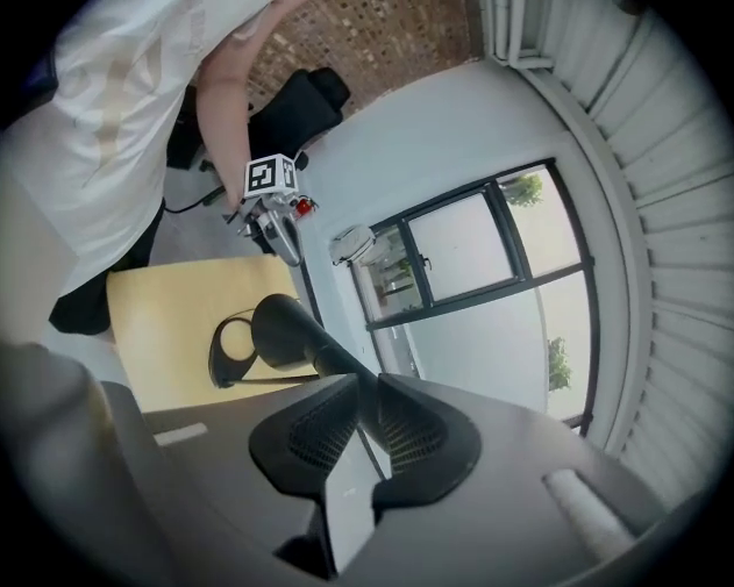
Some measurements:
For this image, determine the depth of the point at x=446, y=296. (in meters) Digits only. 1.457
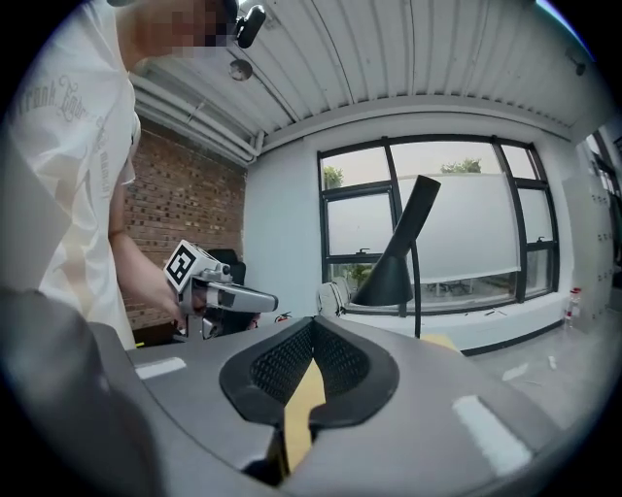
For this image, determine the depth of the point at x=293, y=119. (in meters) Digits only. 1.620
